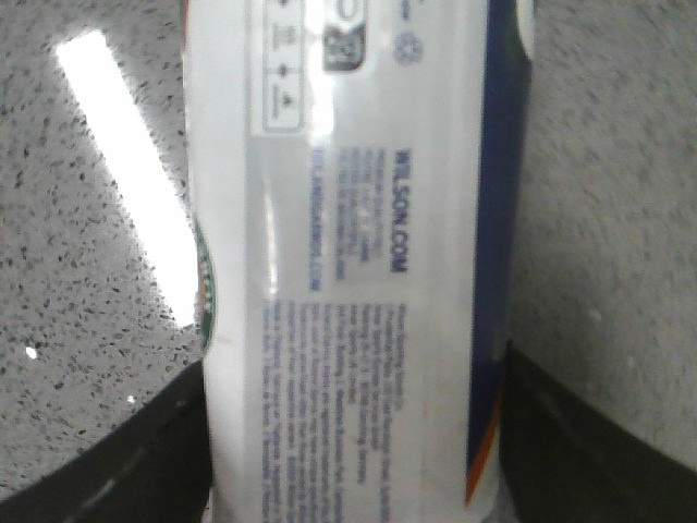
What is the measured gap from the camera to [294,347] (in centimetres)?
8.8

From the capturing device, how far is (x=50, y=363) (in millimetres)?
200

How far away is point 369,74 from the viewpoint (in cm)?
8.2

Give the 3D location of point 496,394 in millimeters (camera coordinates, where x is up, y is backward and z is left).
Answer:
(-26, -95, -27)

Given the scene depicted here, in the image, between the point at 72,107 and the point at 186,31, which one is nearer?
the point at 186,31

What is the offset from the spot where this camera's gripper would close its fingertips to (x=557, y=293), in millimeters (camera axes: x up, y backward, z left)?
(14, -103, -83)

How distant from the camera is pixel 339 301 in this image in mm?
86

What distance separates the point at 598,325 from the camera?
0.222 m

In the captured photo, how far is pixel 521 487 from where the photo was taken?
10.0 centimetres

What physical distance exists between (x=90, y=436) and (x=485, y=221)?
0.594 ft

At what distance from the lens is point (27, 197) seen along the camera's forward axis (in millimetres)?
196

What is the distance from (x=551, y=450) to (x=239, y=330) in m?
0.054

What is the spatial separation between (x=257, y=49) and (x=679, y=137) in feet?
0.670

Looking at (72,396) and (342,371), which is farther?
(72,396)

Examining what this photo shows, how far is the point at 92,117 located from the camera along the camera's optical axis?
197 mm

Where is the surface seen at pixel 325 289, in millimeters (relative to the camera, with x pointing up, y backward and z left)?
(-6, -86, 3)

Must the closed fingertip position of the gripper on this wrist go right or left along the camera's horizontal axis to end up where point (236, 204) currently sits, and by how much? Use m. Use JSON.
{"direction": "left", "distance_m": 0.020}

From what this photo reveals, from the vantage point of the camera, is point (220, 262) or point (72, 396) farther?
point (72, 396)

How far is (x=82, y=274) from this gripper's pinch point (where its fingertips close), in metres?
0.132

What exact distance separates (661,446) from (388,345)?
203mm

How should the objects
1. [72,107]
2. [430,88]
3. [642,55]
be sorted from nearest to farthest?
[430,88], [72,107], [642,55]

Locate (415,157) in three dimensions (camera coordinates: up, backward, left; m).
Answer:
(0.014, -0.083, -0.011)

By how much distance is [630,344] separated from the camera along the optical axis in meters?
0.224

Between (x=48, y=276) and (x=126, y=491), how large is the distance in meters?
0.152

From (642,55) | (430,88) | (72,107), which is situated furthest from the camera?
(642,55)

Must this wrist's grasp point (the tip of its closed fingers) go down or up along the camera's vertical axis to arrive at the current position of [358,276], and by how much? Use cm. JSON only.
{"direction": "up", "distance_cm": 2.8}

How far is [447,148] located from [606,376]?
18.2 centimetres
